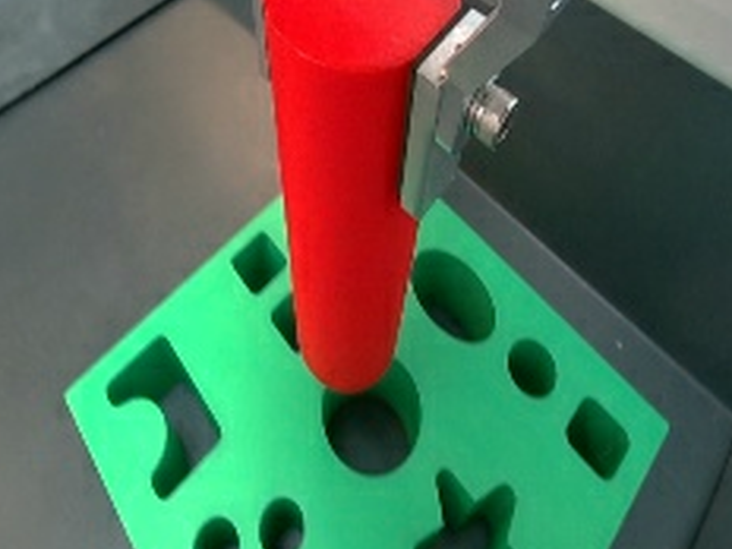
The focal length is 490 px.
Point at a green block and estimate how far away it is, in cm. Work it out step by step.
Location: (512, 427)
Opposite edges: (74, 411), (654, 411)
Size in the image = 654 - 74 = 580 px
Real size ~ 30.7 cm
Distance = focal length * real size / size in the image = 490 * 30.7 / 580 = 25.9 cm
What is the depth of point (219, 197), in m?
0.390
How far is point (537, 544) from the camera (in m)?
0.229
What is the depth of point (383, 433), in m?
0.299
